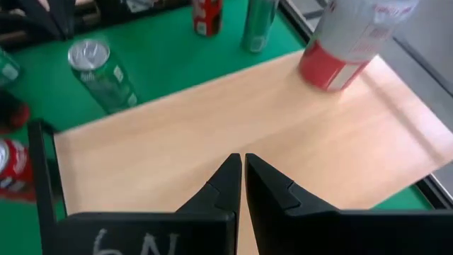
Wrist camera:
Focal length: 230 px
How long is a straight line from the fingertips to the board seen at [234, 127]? 149 millimetres from the fingertips.
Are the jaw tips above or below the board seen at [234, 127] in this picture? In the picture, the jaw tips are below the board seen at [234, 127].
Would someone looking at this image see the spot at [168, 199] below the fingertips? Yes.
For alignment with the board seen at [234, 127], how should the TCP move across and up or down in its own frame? The gripper should go 3 millimetres to the right and 37 millimetres down.
